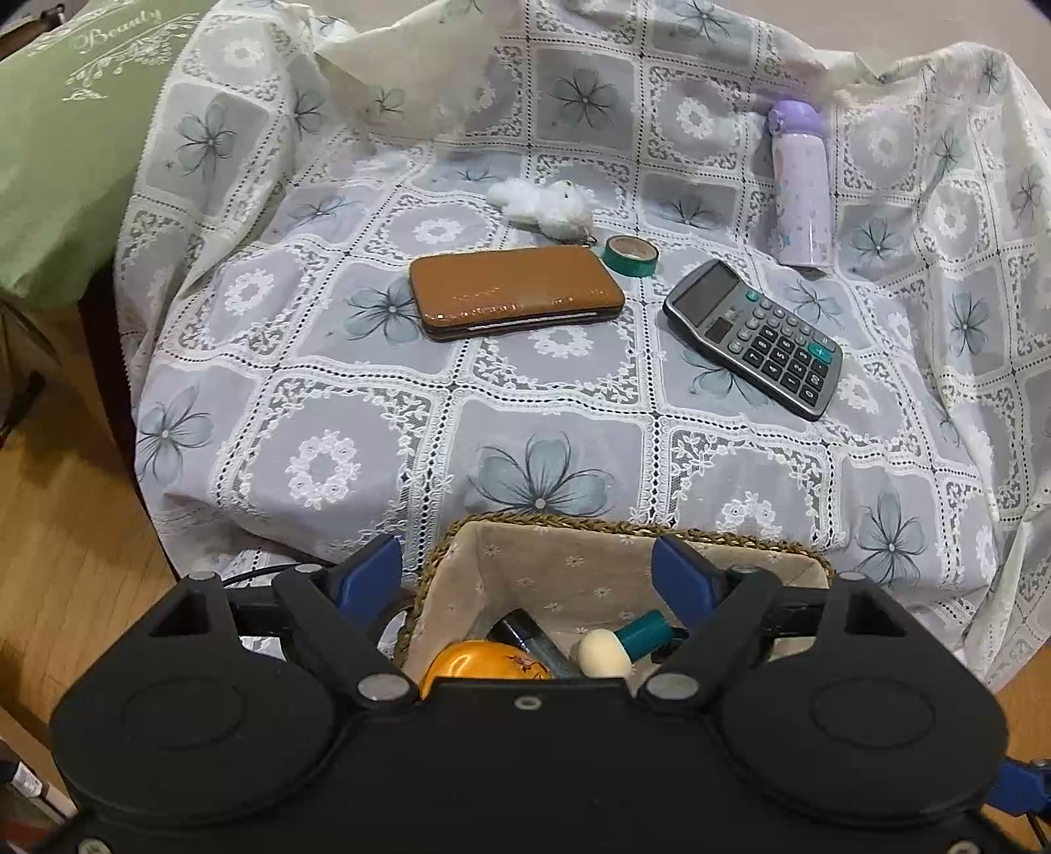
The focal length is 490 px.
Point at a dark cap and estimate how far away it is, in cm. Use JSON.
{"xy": [525, 632], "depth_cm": 26.3}
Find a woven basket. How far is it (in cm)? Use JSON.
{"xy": [625, 526], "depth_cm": 24.4}
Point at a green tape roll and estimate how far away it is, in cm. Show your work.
Location: (629, 255)
Edge pixels: (603, 249), (657, 263)
Apparent size = √((657 − 603)² + (263 − 249)²) = 56 px
Actual size ≈ 4.6 cm
Depth = focal length × actual size / apparent size = 490 × 4.6 / 56 = 40.2 cm
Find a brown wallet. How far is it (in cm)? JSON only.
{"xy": [513, 293], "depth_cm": 32.4}
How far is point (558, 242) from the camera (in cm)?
41.3
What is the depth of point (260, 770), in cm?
3.8
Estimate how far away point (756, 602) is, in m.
0.080
